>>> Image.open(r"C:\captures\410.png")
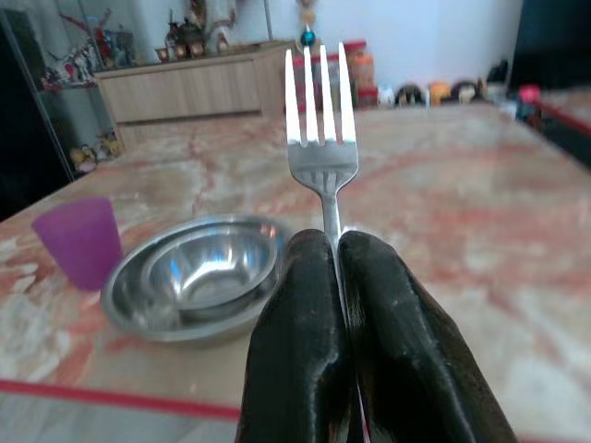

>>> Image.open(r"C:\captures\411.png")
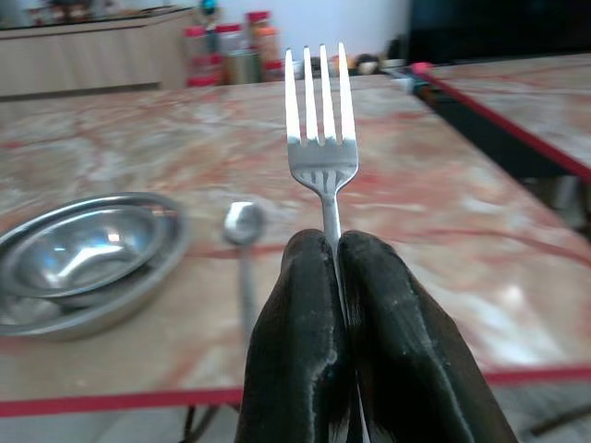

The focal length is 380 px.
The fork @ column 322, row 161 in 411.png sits 12.4 centimeters from the camera.
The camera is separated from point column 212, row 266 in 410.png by 37.1 centimeters.
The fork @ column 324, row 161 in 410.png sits 12.6 centimeters from the camera.
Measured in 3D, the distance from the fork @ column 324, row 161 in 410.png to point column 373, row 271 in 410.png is 6.2 centimeters.
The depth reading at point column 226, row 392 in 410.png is 26.9 centimeters.
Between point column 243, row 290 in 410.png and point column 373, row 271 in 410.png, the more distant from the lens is point column 243, row 290 in 410.png.
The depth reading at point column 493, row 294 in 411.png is 28.8 centimeters.
